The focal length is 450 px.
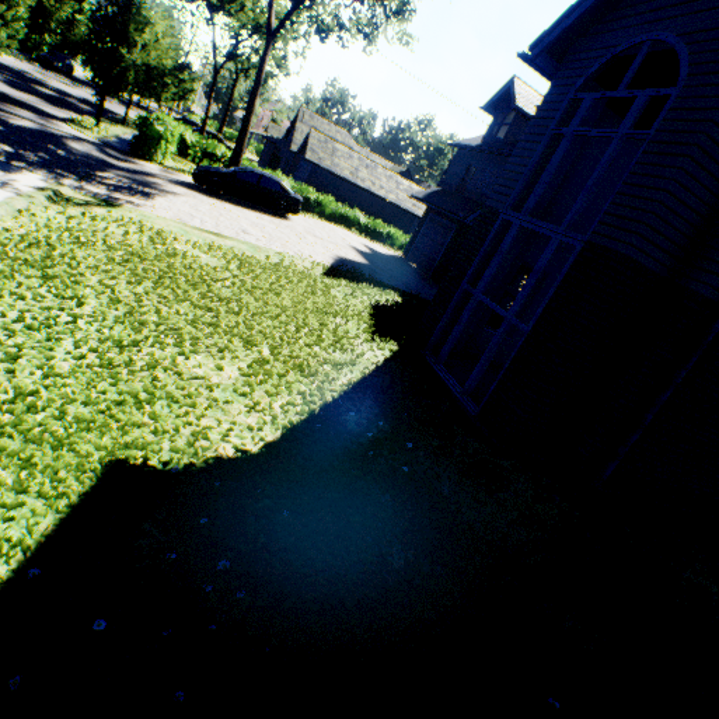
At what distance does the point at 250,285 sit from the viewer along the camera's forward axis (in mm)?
10600

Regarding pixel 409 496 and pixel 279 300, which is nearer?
pixel 409 496

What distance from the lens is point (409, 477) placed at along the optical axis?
6.09 metres

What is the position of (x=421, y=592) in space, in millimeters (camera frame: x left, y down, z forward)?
(-600, 2232, 4529)

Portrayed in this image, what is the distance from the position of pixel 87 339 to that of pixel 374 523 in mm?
4722

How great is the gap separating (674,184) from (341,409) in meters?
5.82

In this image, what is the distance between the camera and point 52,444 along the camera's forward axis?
4.61m

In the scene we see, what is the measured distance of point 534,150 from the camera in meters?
8.77

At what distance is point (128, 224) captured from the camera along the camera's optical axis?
1135 cm

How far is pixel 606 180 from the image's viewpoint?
421 inches

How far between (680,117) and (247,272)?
9.19 meters

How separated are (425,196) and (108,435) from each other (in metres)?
22.2

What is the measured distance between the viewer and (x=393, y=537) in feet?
16.8

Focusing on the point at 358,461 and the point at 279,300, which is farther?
the point at 279,300

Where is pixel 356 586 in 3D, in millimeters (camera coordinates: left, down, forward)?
(22, 1971, 4104)

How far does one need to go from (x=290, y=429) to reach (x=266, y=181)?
55.1ft

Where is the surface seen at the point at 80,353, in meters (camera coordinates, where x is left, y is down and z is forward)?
(3.72, -0.09, 6.06)

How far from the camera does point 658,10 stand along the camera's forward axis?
22.7 feet

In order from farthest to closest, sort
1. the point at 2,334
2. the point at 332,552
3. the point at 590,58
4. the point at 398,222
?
the point at 398,222 → the point at 590,58 → the point at 2,334 → the point at 332,552

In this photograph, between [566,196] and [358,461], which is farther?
[566,196]

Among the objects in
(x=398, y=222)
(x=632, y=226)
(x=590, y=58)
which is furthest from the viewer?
(x=398, y=222)

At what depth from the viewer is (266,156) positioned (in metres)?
55.5

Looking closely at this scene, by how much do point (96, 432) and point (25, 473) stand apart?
0.78 meters
